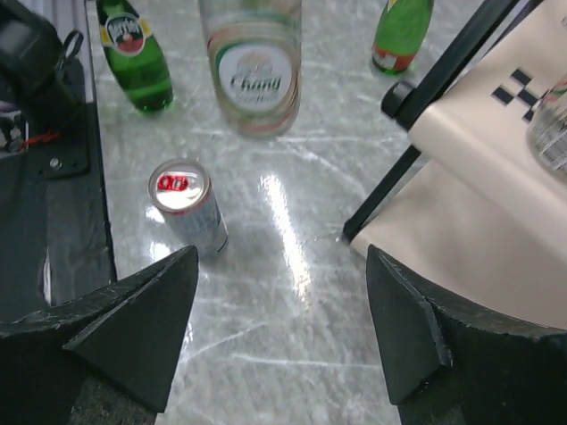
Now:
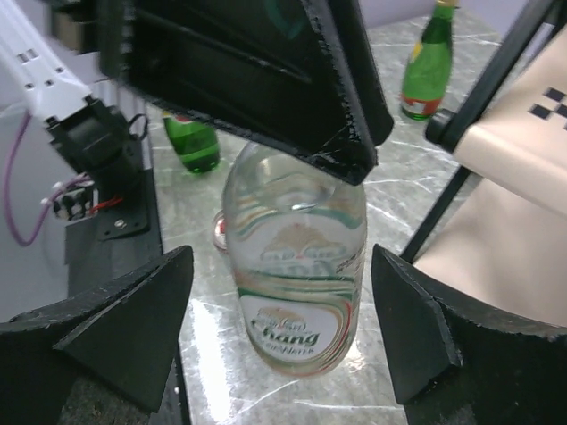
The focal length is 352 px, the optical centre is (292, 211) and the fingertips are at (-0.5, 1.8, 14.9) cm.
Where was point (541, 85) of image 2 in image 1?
[510, 63]
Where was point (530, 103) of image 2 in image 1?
[496, 83]
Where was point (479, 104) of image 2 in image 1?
[443, 80]
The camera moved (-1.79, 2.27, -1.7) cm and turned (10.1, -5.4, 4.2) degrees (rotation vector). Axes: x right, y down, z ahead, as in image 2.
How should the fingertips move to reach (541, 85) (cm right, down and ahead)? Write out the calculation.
Same point in image 1: (510, 63)
Lens distortion: small
Corrected for the turn = (510, 63) rotated by (-10.1, 5.4, -4.2) degrees = (534, 109)
Shift in y = 109 - 85 = 24 px
Pixels from centre = 109 - 211 = -102 px
Depth = (focal length · move down - pixels from centre · move ahead) / shift = (352 · 2.27 - (-102) · (-1.7)) / 24 = (799.04 - 173.4) / 24 = 625.64 / 24 = 26.1 cm
Right of the camera ≈ 18.7 cm
Down from the camera ≈ -9.5 cm
Offset = (right, down, depth) - fingertips = (18.7, -9.5, 26.1) - (-0.5, 1.8, 14.9) = (19.2, -11.3, 11.2) cm
If I closed now, would that point be between the fingertips? no
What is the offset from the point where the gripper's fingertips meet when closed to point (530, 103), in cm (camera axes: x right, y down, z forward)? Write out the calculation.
Same point in image 1: (496, 83)
Lens distortion: small
Corrected for the turn = (496, 83) rotated by (-10.1, 5.4, -4.2) degrees = (523, 129)
Shift in y = 129 - 103 = 26 px
Pixels from centre = 129 - 211 = -82 px
Depth = (focal length · move down - pixels from centre · move ahead) / shift = (352 · 2.27 - (-82) · (-1.7)) / 26 = (799.04 - 139.4) / 26 = 659.64 / 26 = 25.4 cm
Right of the camera ≈ 17.4 cm
Down from the camera ≈ -7.9 cm
Offset = (right, down, depth) - fingertips = (17.4, -7.9, 25.4) - (-0.5, 1.8, 14.9) = (17.9, -9.7, 10.5) cm
If I closed now, would that point be between the fingertips? no
